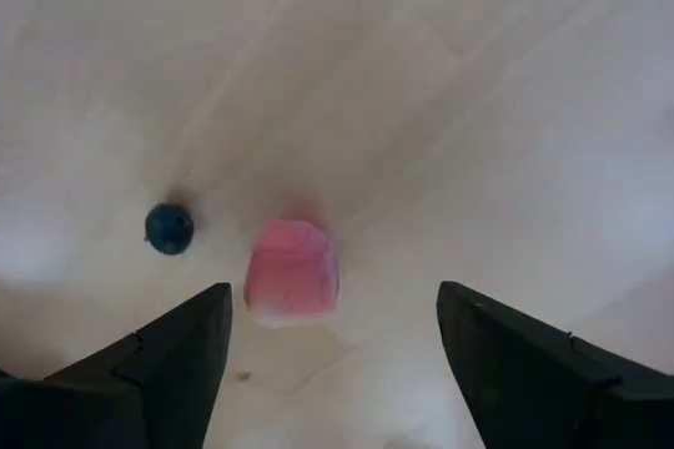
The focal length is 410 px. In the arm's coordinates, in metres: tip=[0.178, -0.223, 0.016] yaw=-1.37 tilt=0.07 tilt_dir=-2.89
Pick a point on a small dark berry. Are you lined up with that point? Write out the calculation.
Small dark berry: pixel (170, 230)
Going straight down, the gripper lands at: (323, 291)
Gap right in the image: about -0.044 m
Gap up in the image: about 0.014 m
Image right, in the arm's axes = (cos(yaw), sin(yaw)) = (cos(-1.37), sin(-1.37)) = (0.199, -0.980)
Image up, in the arm's axes = (-sin(yaw), cos(yaw)) = (0.980, 0.199)
Move = gap right * image right + gap up * image up = -0.044 * (0.199, -0.980) + 0.014 * (0.980, 0.199) = (0.005, 0.046) m
Goal = tip + move = (0.178, -0.223) + (0.005, 0.046) = (0.183, -0.177) m
Distance to move = sqrt(0.005^2 + 0.046^2) = 0.046 m
Lined up (within 0.02 m)? 0.046 >= 0.02, so no
